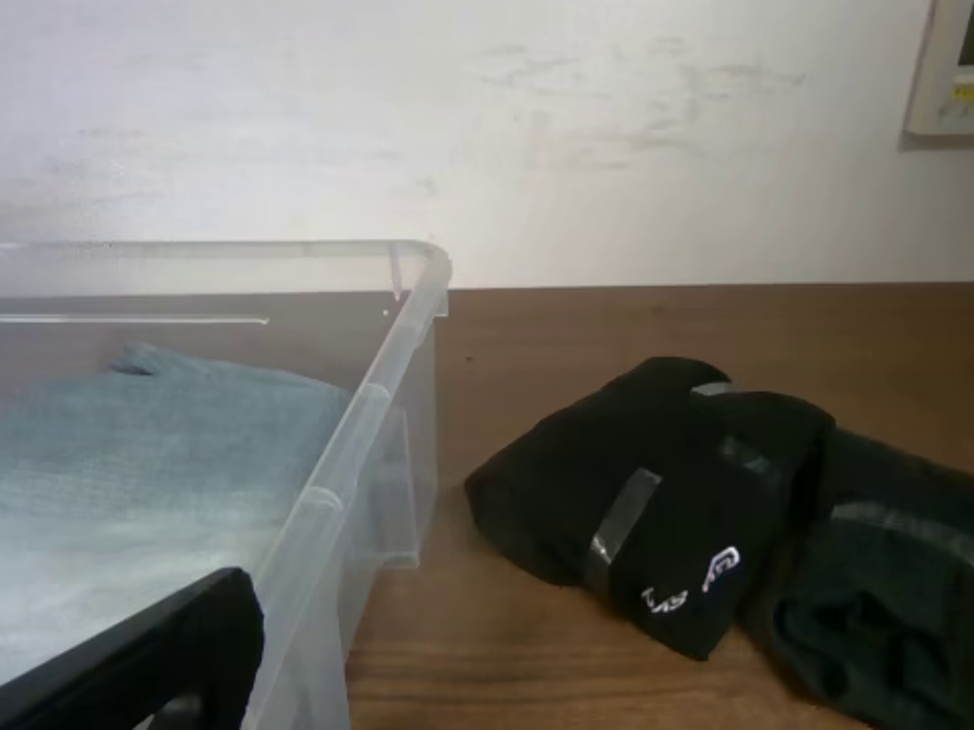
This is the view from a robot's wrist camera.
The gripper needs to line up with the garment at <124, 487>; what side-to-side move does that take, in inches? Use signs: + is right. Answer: -7.7
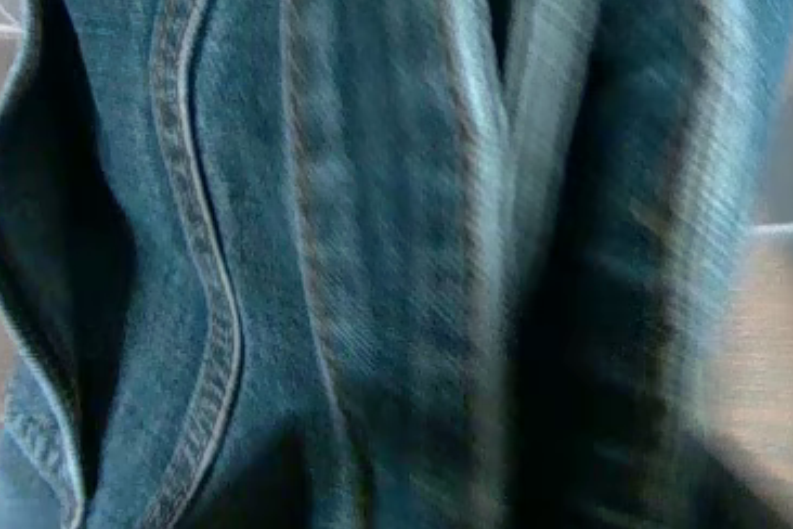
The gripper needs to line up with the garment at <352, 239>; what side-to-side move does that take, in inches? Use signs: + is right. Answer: -0.6
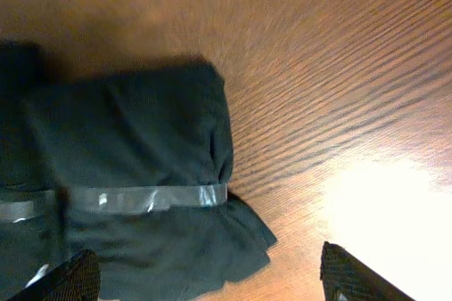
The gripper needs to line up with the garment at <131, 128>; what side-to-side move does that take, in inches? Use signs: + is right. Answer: -1.5
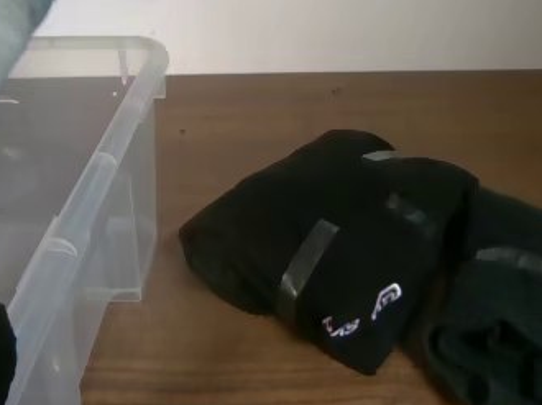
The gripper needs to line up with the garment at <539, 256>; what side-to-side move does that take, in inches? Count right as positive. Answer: 6.2
